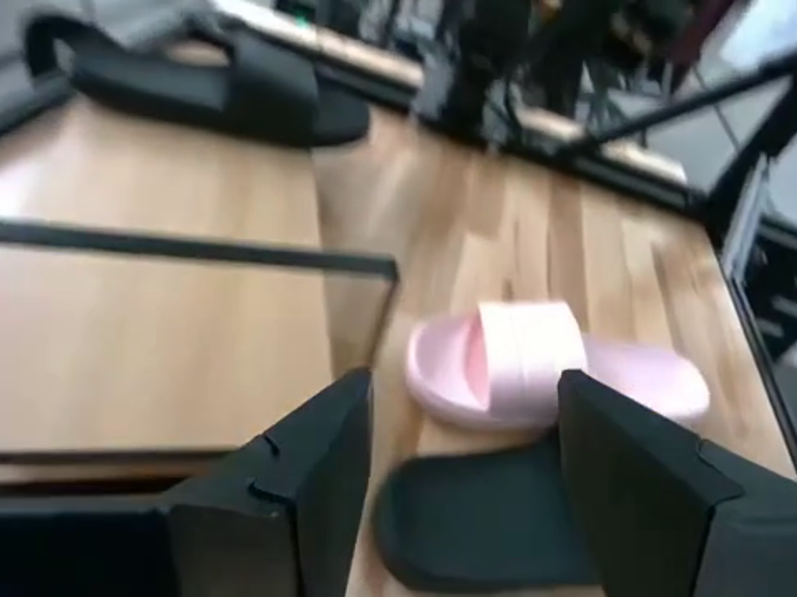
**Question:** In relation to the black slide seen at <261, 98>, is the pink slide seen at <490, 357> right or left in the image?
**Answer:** right

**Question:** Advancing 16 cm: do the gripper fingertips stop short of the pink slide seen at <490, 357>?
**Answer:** yes

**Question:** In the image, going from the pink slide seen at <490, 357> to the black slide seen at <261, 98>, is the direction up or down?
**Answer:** up

